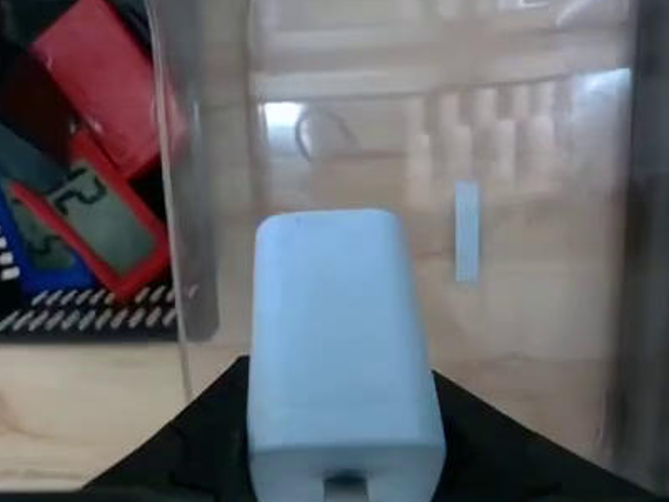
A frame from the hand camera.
**Question:** Let's figure out how wide the pale blue charger block at column 342, row 356 is. In centimeters, please. Roughly is fine. Answer in JSON.
**Answer:** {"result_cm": 3}

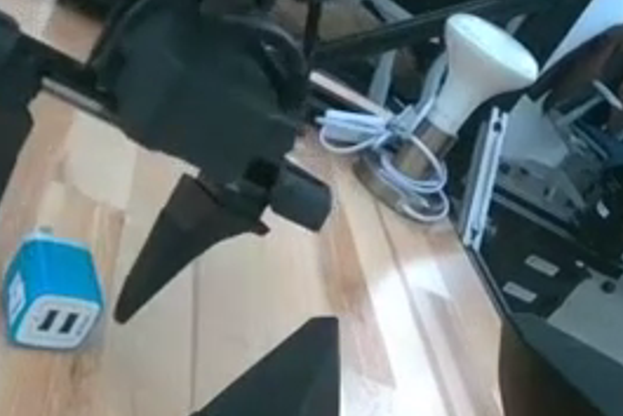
**Question:** Let's figure out how wide the blue block at column 55, row 294 is. In centimeters, please. Roughly is fine. Answer in JSON.
**Answer:** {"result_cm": 4}

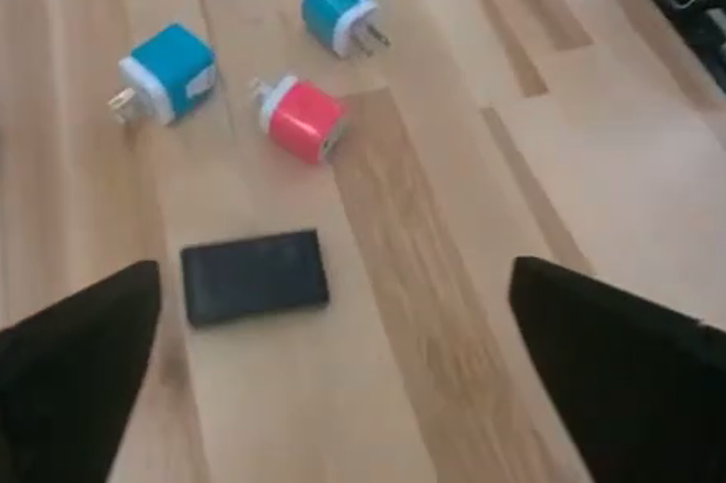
**Question:** Let's figure out how wide the red block at column 304, row 118 is. In centimeters, please. Roughly is fine. Answer in JSON.
**Answer:** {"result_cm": 3}

